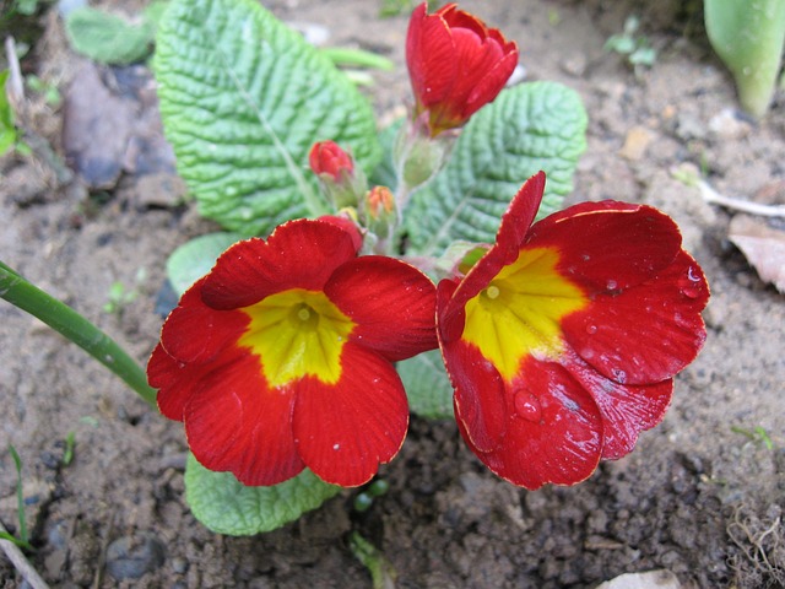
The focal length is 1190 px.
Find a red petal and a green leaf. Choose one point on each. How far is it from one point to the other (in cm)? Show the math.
Red petal: pixel (497, 252), depth ≈ 15.3 cm
Green leaf: pixel (501, 166), depth ≈ 21.5 cm
Offset across the image ≈ 1.9 cm
Depth offset = 21.5 - 15.3 = 6.2 cm
Total distance = sqrt(offset across the image^2 + depth offset^2) = sqrt(1.9^2 + 6.2^2) = 6.5 cm
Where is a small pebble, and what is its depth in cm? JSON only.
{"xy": [134, 556], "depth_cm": 19.0}
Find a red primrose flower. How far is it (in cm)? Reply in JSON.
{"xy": [569, 336], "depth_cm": 17.3}
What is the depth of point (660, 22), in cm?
26.6
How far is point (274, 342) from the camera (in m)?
0.176
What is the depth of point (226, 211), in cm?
21.6
